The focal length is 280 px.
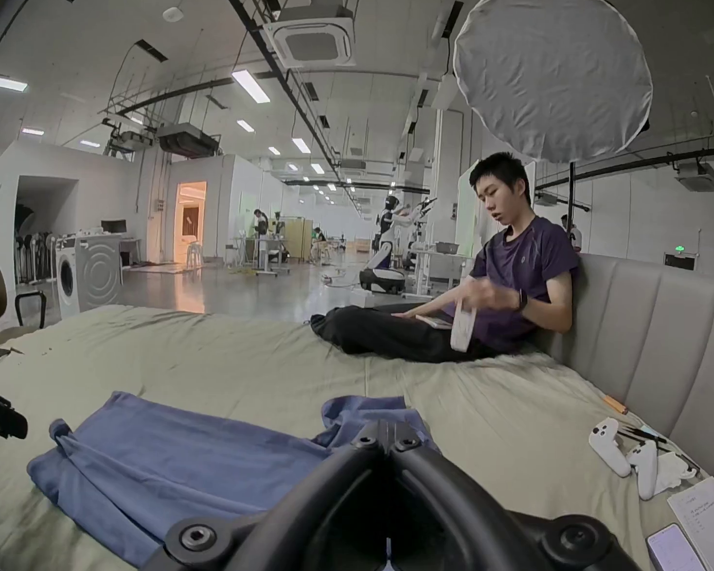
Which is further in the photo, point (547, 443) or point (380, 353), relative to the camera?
point (380, 353)

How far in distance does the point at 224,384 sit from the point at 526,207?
3.388 feet

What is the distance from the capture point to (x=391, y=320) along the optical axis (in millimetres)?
773

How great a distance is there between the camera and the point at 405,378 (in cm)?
63.3

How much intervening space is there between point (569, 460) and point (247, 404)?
59.9cm

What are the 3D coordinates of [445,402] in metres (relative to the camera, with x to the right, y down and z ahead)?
(0.182, 0.246, 0.522)

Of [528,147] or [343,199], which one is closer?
[528,147]

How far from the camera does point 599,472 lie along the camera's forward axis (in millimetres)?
256

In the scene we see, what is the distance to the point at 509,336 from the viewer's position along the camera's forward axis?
2.475ft

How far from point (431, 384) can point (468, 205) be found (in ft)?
12.90

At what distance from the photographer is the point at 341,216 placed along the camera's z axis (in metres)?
6.51

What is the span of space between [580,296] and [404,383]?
589 mm

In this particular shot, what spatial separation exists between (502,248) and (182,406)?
1028mm

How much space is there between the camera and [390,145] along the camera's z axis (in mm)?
6366

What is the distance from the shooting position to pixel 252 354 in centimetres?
71.3

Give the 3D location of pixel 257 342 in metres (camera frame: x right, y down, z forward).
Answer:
(-0.309, 0.170, 0.807)

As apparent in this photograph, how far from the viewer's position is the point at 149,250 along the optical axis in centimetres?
585.4

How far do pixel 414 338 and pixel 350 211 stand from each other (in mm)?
6096

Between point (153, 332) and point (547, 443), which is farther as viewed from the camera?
point (153, 332)

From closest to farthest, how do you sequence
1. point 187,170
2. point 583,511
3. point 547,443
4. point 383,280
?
point 583,511 < point 547,443 < point 383,280 < point 187,170

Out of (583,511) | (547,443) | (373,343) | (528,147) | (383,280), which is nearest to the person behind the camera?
(583,511)

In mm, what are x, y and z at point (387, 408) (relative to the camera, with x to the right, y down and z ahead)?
(52, 224, 467)

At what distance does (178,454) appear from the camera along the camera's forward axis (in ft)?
1.04
